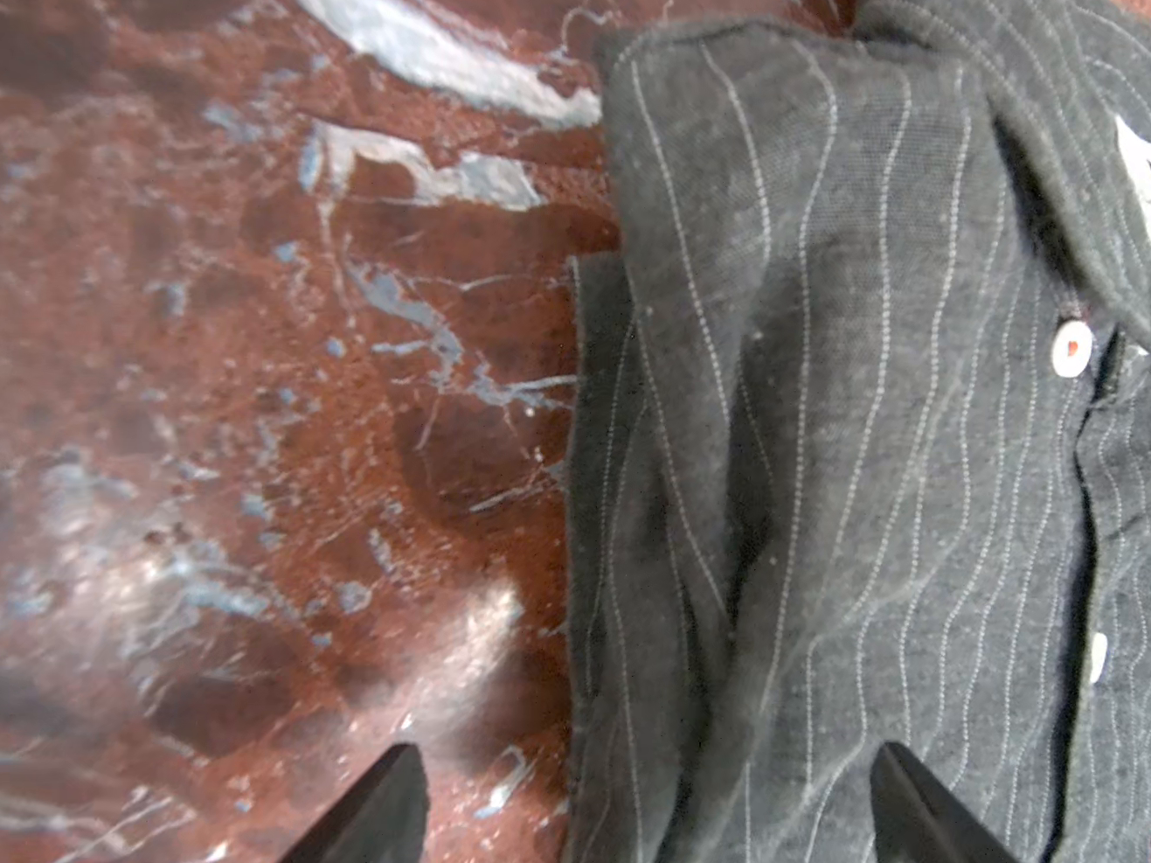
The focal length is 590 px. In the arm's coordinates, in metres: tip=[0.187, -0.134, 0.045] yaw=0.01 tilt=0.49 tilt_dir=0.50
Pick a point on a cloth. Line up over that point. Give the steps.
Cloth: at (871, 519)
Going straight down, the gripper lands at: (589, 691)
Gap right in the picture ≈ 0.048 m
Gap up in the picture ≈ 0.033 m
Picture right, in the arm's axes = (cos(yaw), sin(yaw)) = (cos(0.01), sin(0.01)) = (1.000, 0.010)
Picture up, in the arm's axes = (-sin(yaw), cos(yaw)) = (-0.010, 1.000)
Move = gap right × picture right + gap up × picture up = 0.048 × (1.000, 0.010) + 0.033 × (-0.010, 1.000) = (0.048, 0.033) m
Goal = tip + move = (0.187, -0.134) + (0.048, 0.033) = (0.235, -0.101) m
Distance to move = √(0.048² + 0.033²) = 0.058 m
Lined up before moving (within 0.02 m)? 0.058 ≥ 0.02, so no
